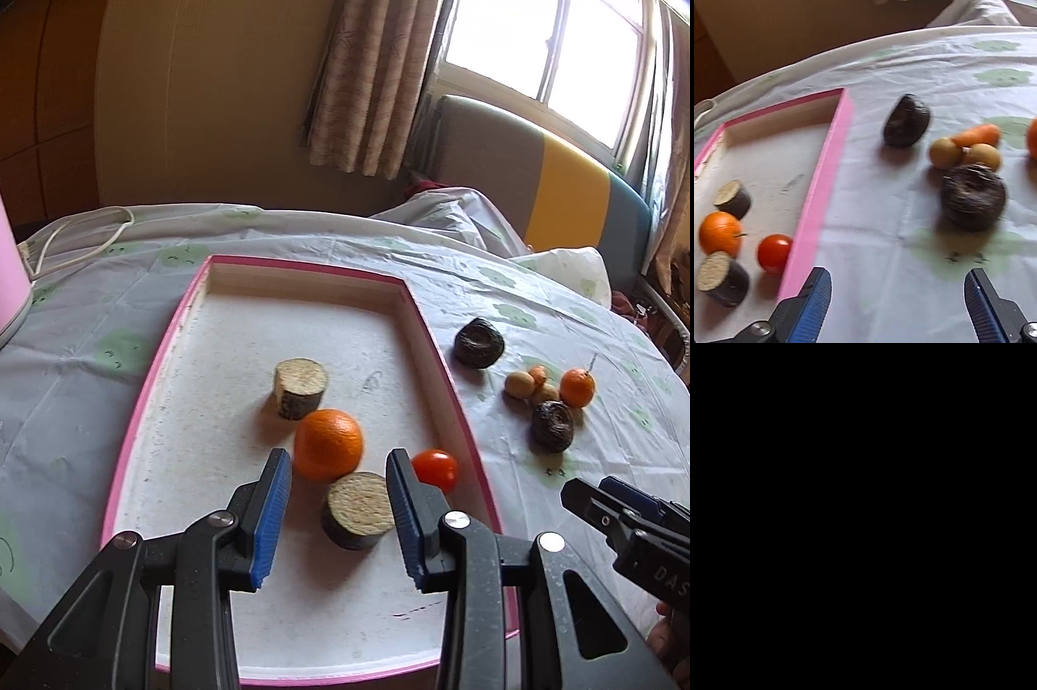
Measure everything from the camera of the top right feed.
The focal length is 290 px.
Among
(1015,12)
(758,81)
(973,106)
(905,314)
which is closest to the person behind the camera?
(905,314)

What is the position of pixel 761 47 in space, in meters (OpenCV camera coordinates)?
(-0.606, -0.714, 1.455)

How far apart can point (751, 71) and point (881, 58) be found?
148.4cm

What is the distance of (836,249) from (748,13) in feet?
5.210

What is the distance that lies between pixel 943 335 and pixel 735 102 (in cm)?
49.5

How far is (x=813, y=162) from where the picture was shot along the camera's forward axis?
27.0 centimetres

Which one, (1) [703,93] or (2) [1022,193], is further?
(1) [703,93]

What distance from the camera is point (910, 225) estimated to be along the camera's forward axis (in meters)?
0.186

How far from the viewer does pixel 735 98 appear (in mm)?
475

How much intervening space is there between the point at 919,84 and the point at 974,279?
0.263 meters

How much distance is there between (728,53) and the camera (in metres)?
1.531

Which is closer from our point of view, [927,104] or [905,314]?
[905,314]

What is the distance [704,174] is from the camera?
0.316 metres

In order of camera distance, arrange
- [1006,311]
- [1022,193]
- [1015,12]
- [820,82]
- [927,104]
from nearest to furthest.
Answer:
[1006,311] < [1022,193] < [927,104] < [820,82] < [1015,12]

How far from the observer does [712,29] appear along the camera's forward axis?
141.6 centimetres

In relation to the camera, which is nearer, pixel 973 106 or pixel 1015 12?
pixel 973 106

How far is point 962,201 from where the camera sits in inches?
6.31

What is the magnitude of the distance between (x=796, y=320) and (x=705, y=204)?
0.259 meters

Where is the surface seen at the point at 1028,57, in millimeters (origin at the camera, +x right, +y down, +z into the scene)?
(199, -151, 297)

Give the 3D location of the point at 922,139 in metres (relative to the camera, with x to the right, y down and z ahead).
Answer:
(0.050, -0.029, 0.248)

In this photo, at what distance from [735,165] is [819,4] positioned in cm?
117.8

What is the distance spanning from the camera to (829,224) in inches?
8.27

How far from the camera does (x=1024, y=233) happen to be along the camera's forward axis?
0.151 meters
